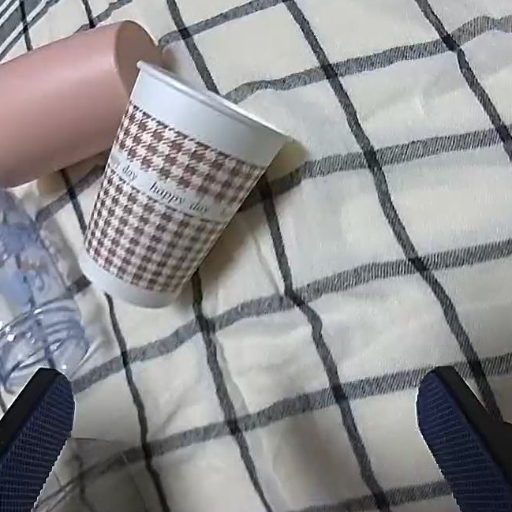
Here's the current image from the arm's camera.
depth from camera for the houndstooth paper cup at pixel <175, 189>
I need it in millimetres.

185

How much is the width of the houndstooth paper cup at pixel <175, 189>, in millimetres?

57

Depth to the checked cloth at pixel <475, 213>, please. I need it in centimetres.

19

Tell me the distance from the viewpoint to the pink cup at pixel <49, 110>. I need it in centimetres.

22

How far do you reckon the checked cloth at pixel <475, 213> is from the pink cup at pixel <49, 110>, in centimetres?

20

